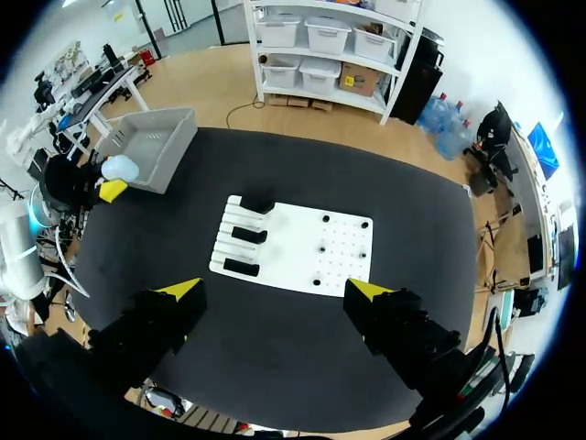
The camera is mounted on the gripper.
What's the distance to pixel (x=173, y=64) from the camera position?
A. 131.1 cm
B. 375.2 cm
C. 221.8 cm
C
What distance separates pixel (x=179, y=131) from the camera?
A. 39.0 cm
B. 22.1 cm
A
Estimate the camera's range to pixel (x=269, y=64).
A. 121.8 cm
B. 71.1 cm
A
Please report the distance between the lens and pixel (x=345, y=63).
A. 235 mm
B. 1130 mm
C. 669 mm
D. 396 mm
B
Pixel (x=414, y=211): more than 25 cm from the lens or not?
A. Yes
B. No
A
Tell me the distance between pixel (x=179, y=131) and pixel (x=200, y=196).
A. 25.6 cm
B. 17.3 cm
B
